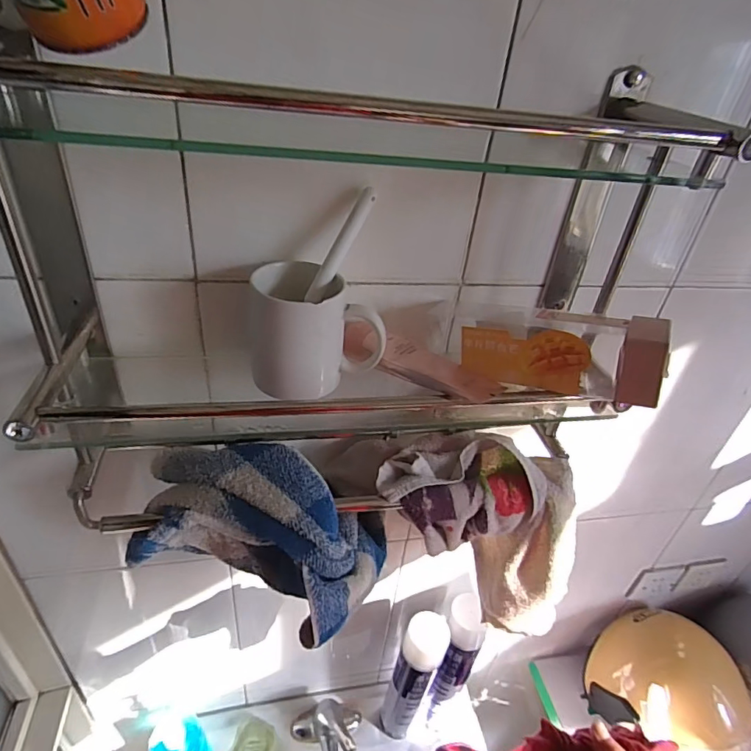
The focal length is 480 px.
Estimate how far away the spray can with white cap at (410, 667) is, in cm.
77.7
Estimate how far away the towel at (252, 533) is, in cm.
46.9
